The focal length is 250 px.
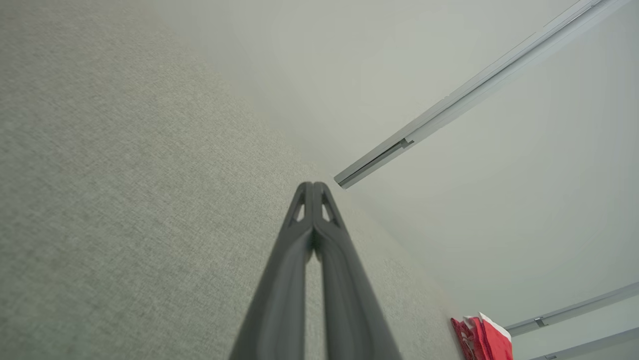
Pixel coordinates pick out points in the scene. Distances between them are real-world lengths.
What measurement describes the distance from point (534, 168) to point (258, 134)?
0.83 metres

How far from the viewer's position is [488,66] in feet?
1.98

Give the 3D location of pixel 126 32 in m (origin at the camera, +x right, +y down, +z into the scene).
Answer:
(-0.221, -0.160, 0.270)

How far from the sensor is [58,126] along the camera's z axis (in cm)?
15.7

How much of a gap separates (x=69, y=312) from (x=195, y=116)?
0.20m

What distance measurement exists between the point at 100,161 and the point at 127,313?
104 millimetres

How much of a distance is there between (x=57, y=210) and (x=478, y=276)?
1198mm

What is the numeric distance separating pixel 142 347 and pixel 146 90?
0.723ft

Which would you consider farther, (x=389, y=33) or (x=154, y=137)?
(x=389, y=33)

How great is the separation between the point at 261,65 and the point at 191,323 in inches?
25.14

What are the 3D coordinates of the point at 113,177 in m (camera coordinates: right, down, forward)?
(-0.144, 0.004, 0.167)

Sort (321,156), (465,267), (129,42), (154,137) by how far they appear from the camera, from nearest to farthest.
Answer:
1. (154,137)
2. (129,42)
3. (321,156)
4. (465,267)

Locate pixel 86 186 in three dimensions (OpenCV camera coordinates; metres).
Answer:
(-0.150, 0.010, 0.151)

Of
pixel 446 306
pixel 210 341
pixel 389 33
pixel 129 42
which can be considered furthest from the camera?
pixel 389 33

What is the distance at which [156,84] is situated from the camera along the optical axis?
252 millimetres

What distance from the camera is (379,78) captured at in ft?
2.12

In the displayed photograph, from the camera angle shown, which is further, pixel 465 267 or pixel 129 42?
pixel 465 267

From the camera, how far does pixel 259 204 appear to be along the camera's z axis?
259mm

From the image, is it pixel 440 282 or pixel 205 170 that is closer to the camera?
pixel 205 170

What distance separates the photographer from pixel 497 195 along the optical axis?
2.550 ft

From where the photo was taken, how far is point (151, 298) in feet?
0.47

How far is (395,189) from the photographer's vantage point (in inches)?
31.85

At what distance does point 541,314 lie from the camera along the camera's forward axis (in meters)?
1.02
